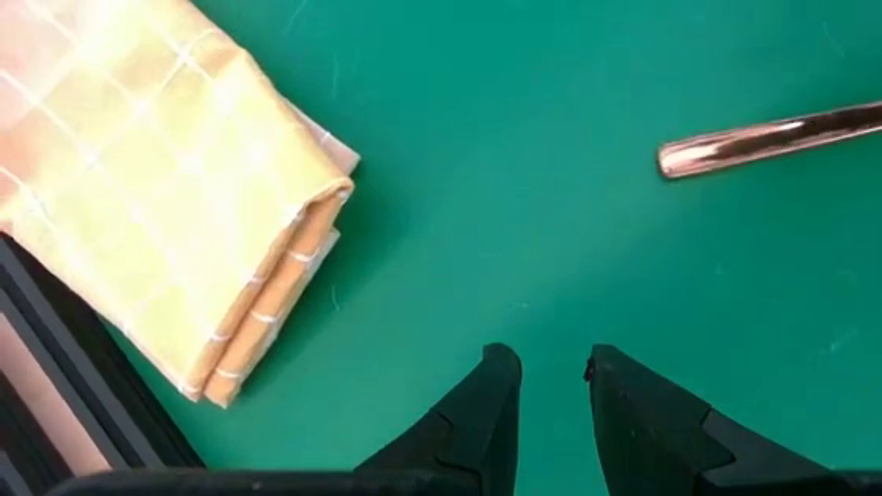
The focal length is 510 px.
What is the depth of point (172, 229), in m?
0.206
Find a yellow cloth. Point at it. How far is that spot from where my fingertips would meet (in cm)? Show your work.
Where the fingertips would meet: at (555, 374), depth ≈ 11.0 cm
Yellow cloth: at (158, 185), depth ≈ 21.2 cm
Ahead = object depth - fingertip depth = 21.2 - 11.0 = 10.2 cm
Right of the fingertips ≈ -15.7 cm
Down from the fingertips ≈ -6.1 cm
Straight-line distance = √(ahead² + right² + down²) = √(10.2² + (-15.7)² + (-6.1)²) = 19.7 cm
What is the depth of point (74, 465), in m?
0.221
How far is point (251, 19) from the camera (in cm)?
23.7
